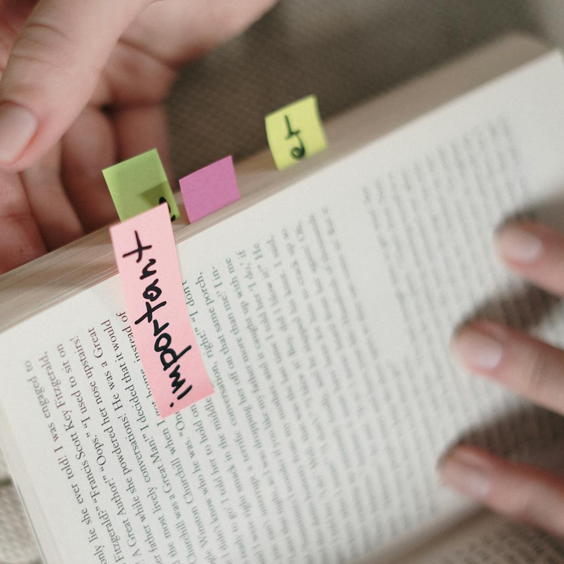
the green sticky note near (x=140, y=185) depth (from camera): 0.181 metres
